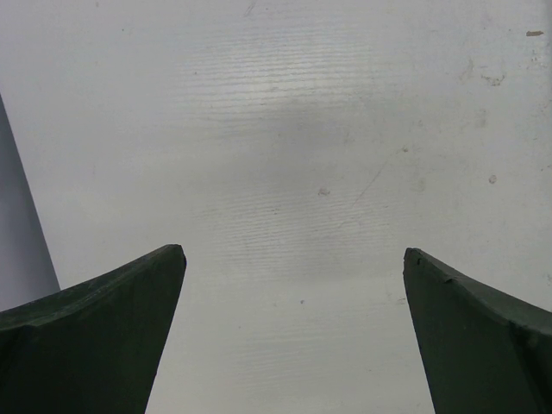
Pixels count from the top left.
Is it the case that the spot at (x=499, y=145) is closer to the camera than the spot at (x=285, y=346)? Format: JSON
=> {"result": true}
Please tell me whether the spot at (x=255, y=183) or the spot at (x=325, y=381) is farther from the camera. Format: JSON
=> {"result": "spot at (x=325, y=381)"}
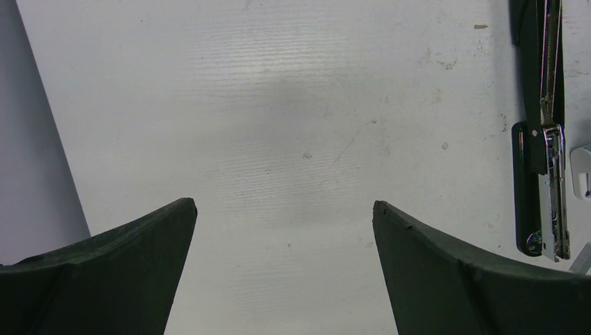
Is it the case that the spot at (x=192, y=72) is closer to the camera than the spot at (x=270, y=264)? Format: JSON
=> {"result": true}
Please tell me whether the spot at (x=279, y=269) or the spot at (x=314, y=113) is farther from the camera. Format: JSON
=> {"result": "spot at (x=279, y=269)"}
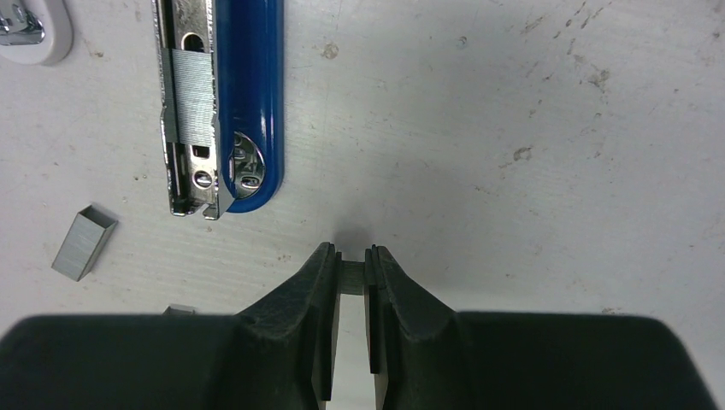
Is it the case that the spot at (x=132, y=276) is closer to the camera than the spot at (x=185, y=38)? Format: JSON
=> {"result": false}
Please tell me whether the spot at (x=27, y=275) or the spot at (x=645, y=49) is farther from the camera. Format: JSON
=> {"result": "spot at (x=27, y=275)"}
